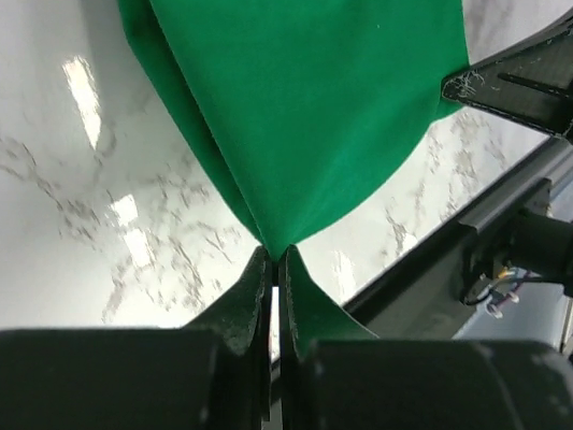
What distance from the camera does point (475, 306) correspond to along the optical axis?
47.6cm

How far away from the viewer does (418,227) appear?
34.4 cm

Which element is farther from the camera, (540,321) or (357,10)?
(540,321)

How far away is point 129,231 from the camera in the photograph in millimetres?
177

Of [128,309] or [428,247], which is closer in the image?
[128,309]

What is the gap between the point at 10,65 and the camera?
0.132 m

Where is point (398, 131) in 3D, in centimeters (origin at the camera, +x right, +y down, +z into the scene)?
(6.4, -4.8, 24.0)

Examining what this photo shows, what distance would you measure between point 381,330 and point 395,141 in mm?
172

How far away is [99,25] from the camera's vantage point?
0.146 metres

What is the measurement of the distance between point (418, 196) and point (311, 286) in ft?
0.812

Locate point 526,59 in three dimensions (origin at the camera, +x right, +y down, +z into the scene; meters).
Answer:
(0.146, -0.095, 0.254)

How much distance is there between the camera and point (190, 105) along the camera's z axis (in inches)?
6.30

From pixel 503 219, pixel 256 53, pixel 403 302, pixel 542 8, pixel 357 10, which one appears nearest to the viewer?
pixel 256 53

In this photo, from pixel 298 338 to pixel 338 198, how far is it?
13.3 cm

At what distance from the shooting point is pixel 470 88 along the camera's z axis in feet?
0.892

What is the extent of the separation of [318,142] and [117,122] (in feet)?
0.280

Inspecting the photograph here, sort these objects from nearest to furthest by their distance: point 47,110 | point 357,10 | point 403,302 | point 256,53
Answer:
1. point 47,110
2. point 256,53
3. point 357,10
4. point 403,302

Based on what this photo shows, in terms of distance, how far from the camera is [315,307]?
0.297ft

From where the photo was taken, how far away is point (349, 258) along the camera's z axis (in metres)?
0.291

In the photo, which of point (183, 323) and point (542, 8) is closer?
point (183, 323)

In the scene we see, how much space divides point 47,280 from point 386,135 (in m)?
0.177

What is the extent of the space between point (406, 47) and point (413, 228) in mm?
149

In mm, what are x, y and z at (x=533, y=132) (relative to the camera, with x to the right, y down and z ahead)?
(272, -90, 461)
